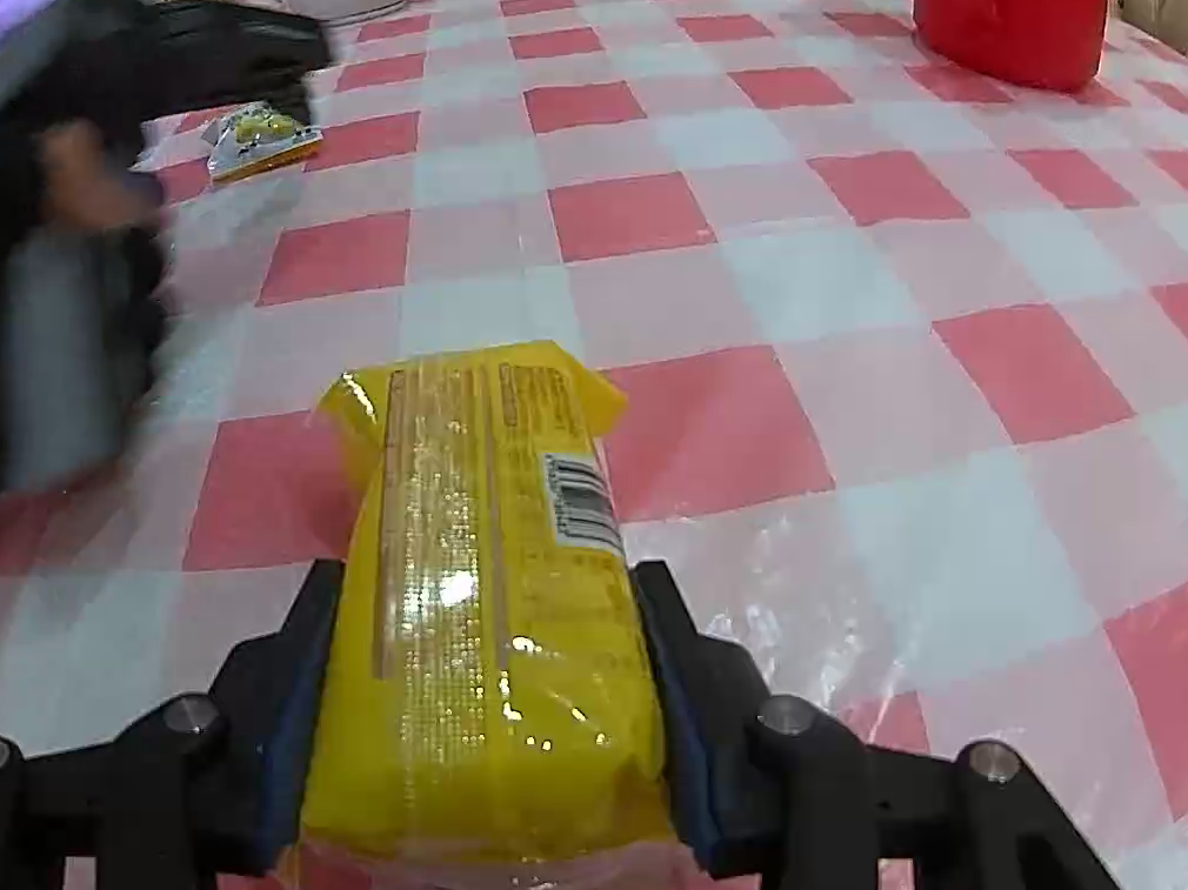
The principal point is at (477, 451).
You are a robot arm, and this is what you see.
so where's the long yellow snack packet relative to the camera? x, y, z please, in centimeters, axes x right, y down, z forward.
[0.0, 4.0, 8.4]
